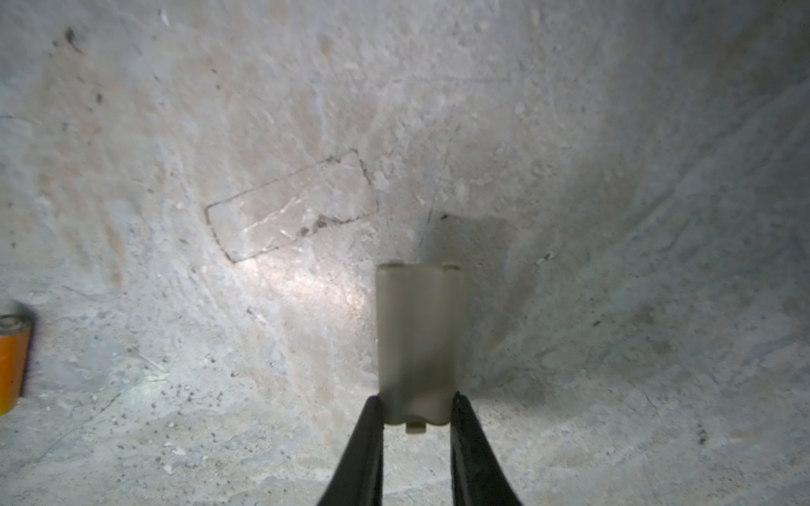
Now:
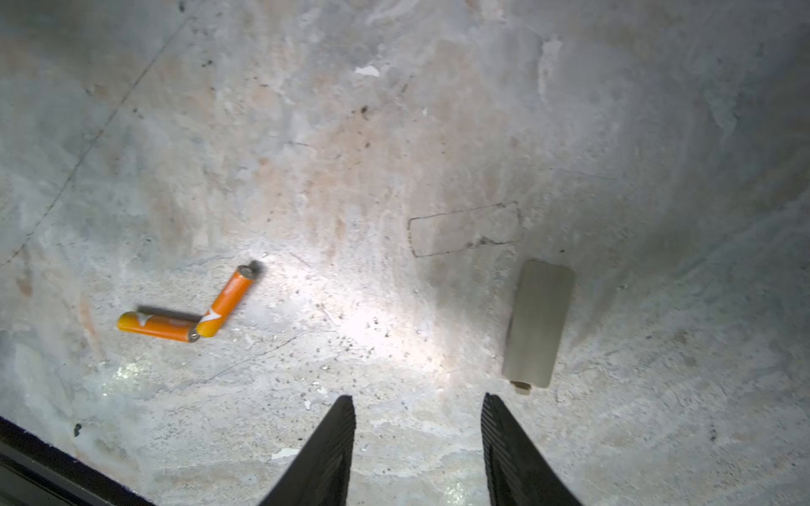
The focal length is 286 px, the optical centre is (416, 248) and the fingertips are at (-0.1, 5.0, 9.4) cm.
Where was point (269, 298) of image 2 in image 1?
[64, 350]
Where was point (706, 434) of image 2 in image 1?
[691, 437]
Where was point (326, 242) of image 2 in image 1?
[104, 263]
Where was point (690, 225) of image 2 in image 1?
[644, 137]
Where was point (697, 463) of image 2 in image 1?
[682, 473]
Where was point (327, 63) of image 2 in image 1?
out of view
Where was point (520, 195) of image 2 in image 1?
[358, 136]
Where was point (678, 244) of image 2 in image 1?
[627, 173]
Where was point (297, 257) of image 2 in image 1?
[75, 290]
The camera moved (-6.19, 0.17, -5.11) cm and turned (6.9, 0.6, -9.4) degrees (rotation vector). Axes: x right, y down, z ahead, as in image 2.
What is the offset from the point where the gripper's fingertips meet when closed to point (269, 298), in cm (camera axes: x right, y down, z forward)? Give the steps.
Match in image 1: (64, 350)
Lens distortion: small
Without the rotation = (64, 350) rotated by (-6.9, -0.6, 9.4) degrees = (27, 328)
Shift in x = 27 - 269 = -242 px
Pixels from centre = 27 - 416 = -389 px
Depth = (focal length * move right - pixels from centre * move ahead) / shift = (286 * (-6.19) - (-389) * (-5.11)) / (-242) = (-1770.34 - 1987.79) / (-242) = -3758.13 / (-242) = 15.5 cm
Right of the camera: about -8.0 cm
Down from the camera: about 2.5 cm
From the fingertips = (right, down, depth) - fingertips = (-8.0, 2.5, 15.5) - (-0.1, 5.0, 9.4) = (-7.9, -2.5, 6.1) cm
Between the fingers? no
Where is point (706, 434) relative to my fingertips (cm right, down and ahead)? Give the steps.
Match in image 1: (691, 437)
Lens distortion: small
Without the rotation = (691, 437) rotated by (-6.9, -0.6, 9.4) degrees = (673, 537)
Shift in y = 537 - 434 = 103 px
Pixels from centre = 537 - 248 = 289 px
Depth = (focal length * move down - pixels from centre * move ahead) / shift = (286 * 0.17 - 289 * (-5.11)) / 103 = (48.62 - (-1476.79)) / 103 = 1525.41 / 103 = 14.8 cm
Right of the camera: about 15.1 cm
Down from the camera: about 9.1 cm
From the fingertips = (right, down, depth) - fingertips = (15.1, 9.1, 14.8) - (-0.1, 5.0, 9.4) = (15.2, 4.1, 5.4) cm
Between the fingers? no
